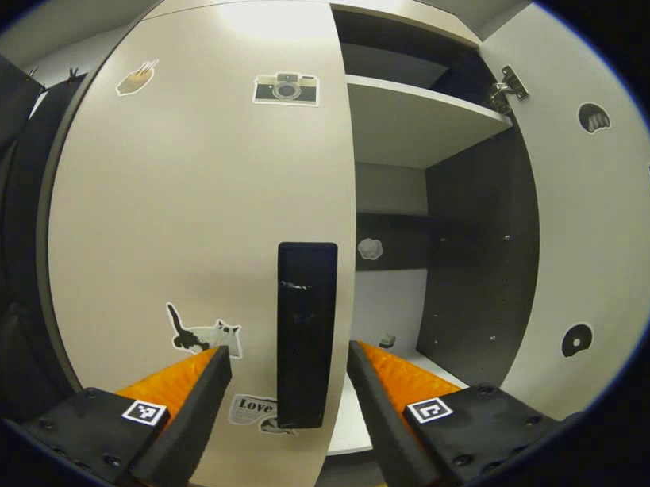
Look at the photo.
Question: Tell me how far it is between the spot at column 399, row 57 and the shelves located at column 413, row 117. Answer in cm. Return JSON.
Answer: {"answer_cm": 11.2}

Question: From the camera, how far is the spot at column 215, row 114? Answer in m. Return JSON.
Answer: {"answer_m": 0.138}

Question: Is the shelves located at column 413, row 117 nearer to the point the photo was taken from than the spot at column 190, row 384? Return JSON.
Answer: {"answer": false}

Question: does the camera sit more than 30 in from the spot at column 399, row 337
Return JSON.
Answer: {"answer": false}

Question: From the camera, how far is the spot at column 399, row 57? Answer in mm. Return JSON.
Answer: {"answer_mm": 245}

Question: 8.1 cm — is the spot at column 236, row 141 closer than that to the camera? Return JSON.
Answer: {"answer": false}

